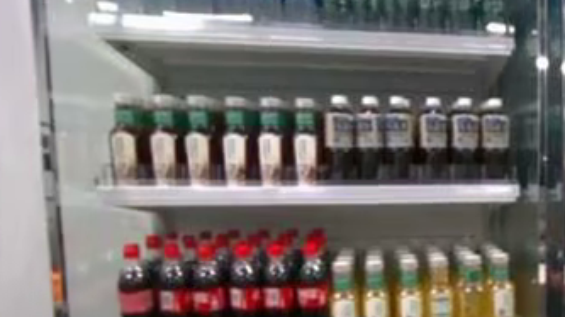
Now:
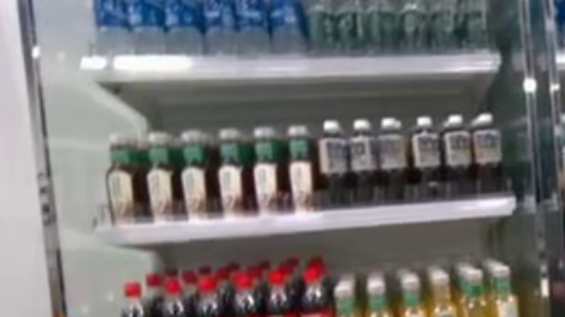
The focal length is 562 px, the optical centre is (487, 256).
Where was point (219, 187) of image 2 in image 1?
[223, 154]
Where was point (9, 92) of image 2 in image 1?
[15, 40]
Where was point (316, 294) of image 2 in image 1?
[314, 268]
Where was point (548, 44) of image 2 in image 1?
[564, 31]
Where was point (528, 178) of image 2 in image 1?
[533, 166]
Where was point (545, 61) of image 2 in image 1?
[559, 49]
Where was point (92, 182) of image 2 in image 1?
[95, 140]
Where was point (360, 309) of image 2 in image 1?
[357, 286]
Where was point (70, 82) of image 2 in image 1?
[77, 36]
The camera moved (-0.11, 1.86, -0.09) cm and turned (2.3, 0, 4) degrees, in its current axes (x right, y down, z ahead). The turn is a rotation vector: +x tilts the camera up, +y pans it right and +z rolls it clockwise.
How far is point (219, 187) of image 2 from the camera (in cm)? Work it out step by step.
Match in image 1: (223, 154)
Lens distortion: small
With the camera's turn undone = (223, 154) rotated by (-2.3, 0, -4) degrees = (219, 196)
Disparity in y = 196 - 187 = 9 px, too small to triangulate
Depth by eye ≈ 120.4 cm
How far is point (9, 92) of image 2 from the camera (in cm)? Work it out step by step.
Match in image 1: (15, 40)
Lens distortion: too large to triangulate
Depth by eye ≈ 156.4 cm
